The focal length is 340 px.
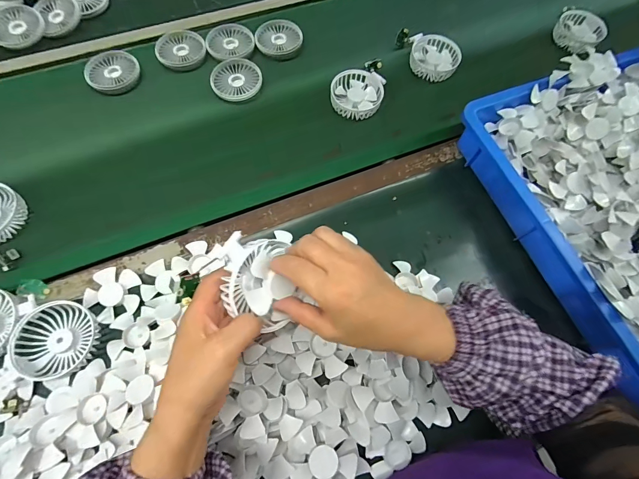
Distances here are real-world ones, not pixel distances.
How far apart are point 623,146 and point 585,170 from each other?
0.099 meters

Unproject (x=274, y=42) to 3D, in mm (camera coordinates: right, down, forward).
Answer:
(-87, -378, 646)

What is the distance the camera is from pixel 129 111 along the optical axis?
1.862 ft

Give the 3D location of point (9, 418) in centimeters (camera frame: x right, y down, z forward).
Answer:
(-35.4, 20.4, 38.4)

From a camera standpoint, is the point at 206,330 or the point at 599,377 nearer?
the point at 206,330

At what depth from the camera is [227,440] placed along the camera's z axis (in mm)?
372

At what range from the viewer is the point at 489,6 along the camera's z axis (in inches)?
33.99

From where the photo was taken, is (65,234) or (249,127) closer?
(65,234)

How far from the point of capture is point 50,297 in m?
0.442

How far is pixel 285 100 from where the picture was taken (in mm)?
595

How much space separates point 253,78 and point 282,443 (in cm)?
56.9

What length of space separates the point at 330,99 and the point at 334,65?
82mm

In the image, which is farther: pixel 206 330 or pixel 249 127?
pixel 249 127

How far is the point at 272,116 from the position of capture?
0.596 meters

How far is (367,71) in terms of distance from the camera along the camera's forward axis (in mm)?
622

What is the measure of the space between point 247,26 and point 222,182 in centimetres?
31.6

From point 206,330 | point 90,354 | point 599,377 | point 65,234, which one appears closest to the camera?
point 206,330

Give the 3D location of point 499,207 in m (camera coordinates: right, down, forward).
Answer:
(0.278, -0.049, 0.518)

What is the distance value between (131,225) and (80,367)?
222mm

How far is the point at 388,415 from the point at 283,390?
0.121 metres

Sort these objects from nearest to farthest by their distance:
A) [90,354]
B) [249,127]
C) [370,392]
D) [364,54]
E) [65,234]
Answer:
1. [370,392]
2. [90,354]
3. [65,234]
4. [249,127]
5. [364,54]

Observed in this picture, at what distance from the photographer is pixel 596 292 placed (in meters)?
0.408

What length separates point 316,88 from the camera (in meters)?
0.588
